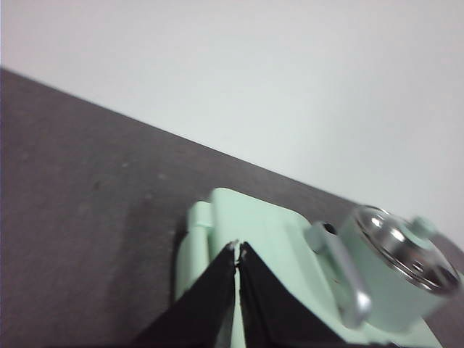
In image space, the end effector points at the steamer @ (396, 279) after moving down.
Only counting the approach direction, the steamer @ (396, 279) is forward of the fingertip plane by 21.5 cm.
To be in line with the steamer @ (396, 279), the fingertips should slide 18.5 cm to the right.
